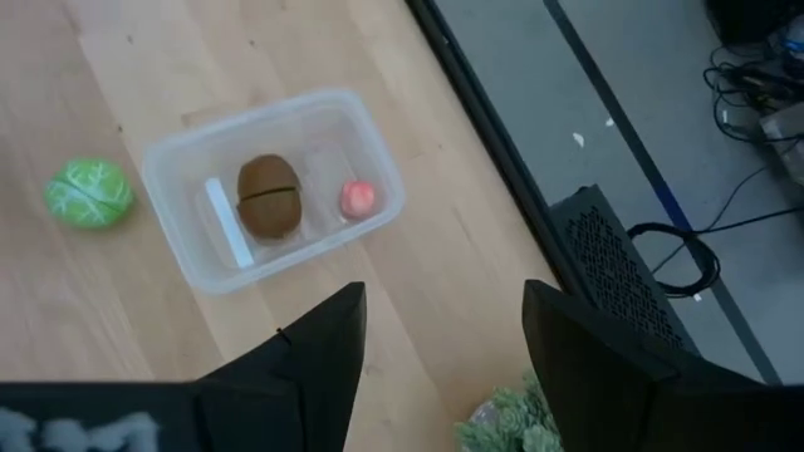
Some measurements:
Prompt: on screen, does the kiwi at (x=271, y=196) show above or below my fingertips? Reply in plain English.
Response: The kiwi at (x=271, y=196) appears above the fingertips in the image.

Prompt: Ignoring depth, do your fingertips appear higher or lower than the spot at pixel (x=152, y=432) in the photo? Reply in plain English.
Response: The fingertips are higher in the photo.

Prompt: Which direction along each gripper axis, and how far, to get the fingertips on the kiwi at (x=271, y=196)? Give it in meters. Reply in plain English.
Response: Go 0.110 m left, 0.028 m down and 0.196 m forward.

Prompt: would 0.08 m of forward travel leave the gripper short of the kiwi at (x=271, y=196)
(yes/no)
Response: yes

